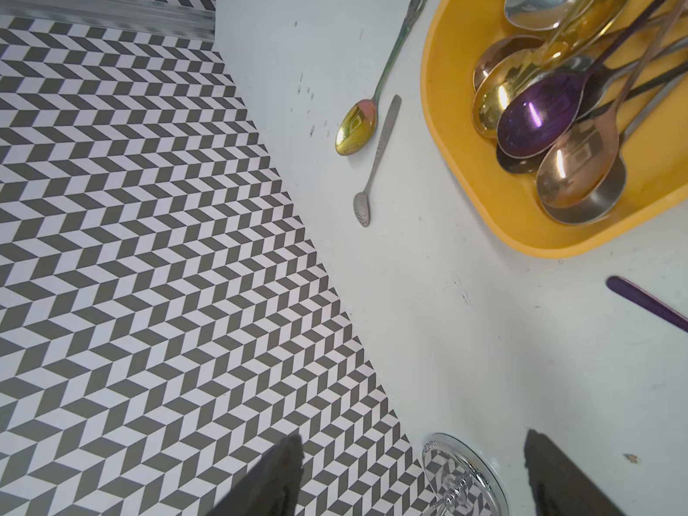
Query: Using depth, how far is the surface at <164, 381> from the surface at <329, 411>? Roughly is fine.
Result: 24cm
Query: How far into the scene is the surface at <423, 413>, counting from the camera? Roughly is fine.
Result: 46cm
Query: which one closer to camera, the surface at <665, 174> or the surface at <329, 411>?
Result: The surface at <665, 174>
